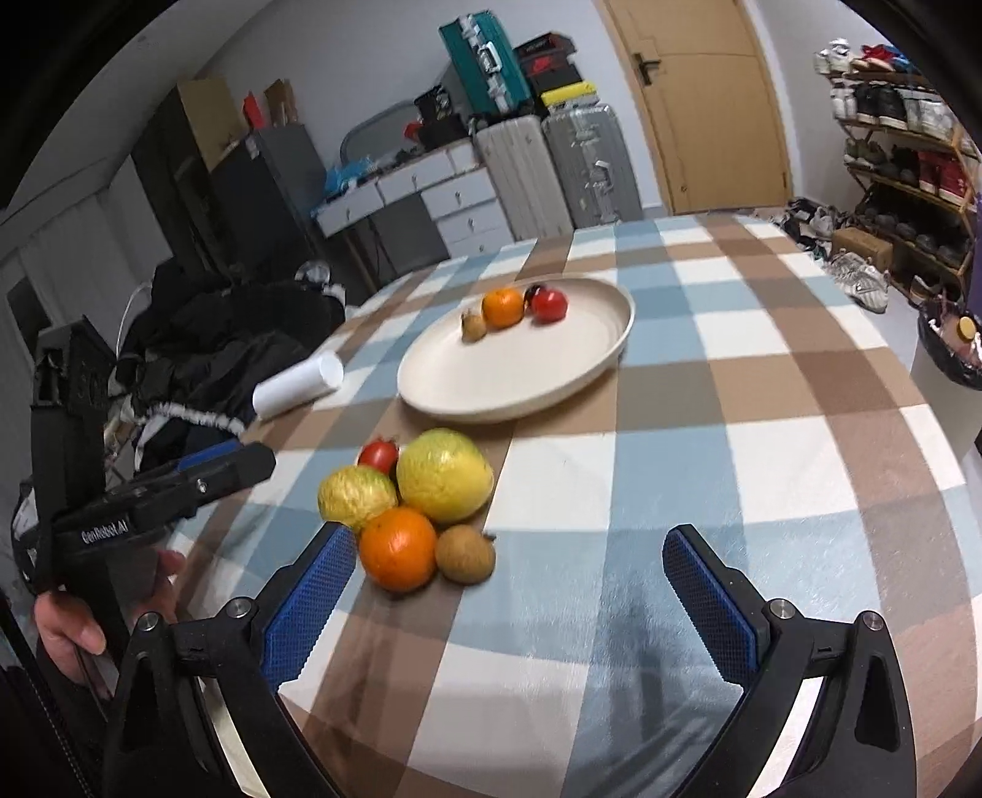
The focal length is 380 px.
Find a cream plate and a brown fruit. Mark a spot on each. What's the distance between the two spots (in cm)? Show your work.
Cream plate: pixel (553, 369), depth ~ 29.3 cm
Brown fruit: pixel (465, 554), depth ~ 16.6 cm
Gap across the image ~ 11.7 cm
Depth gap = 29.3 - 16.6 = 12.7 cm
Straight-line distance = sqrt(gap across the image**2 + depth gap**2) = sqrt(11.7**2 + 12.7**2) = 17.3 cm
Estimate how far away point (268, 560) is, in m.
0.238
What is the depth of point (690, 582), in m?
0.089
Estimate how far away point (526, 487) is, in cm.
21.7
